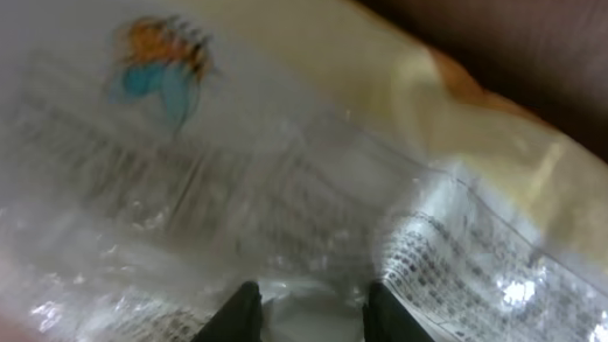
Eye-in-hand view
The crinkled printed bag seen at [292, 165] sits 44 mm from the gripper's fingertips.
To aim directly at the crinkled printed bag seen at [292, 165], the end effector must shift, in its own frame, up.
